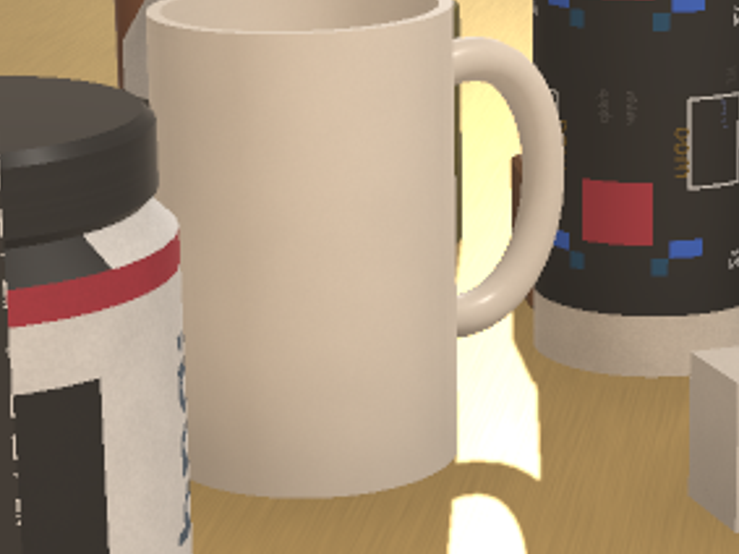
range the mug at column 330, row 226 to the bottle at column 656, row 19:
11.2 cm
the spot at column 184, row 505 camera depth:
44.0 cm
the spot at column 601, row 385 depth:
63.6 cm
